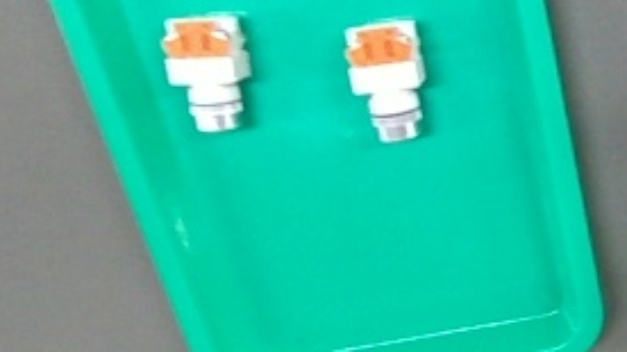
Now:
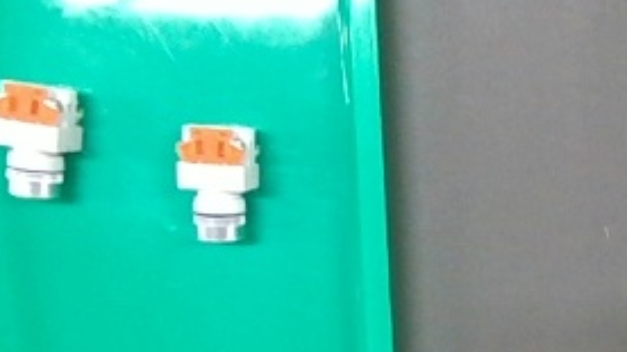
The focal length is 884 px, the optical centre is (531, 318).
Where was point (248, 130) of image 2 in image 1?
[409, 23]
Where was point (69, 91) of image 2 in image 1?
[230, 18]
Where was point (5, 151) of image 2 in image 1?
[186, 89]
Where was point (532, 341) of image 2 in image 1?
out of view
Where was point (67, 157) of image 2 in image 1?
[241, 84]
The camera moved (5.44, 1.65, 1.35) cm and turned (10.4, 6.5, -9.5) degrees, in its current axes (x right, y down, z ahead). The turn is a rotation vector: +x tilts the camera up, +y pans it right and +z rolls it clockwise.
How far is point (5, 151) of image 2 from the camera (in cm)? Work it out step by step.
Match in image 1: (186, 89)
Lens distortion: small
Corrected for the turn = (186, 89) rotated by (-10.4, -6.5, 9.5) degrees = (111, 185)
Shift in x = 111 - 5 = 106 px
Pixels from centre = 111 - 531 = -420 px
Depth = (focal length * move right - pixels from centre * move ahead) / shift = (884 * 5.44 - (-420) * 1.35) / 106 = (4808.96 - (-567)) / 106 = 5375.96 / 106 = 50.7 cm
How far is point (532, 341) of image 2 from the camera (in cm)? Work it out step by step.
Match in image 1: out of view, so can't triangulate
Depth by eye ~ 53.1 cm
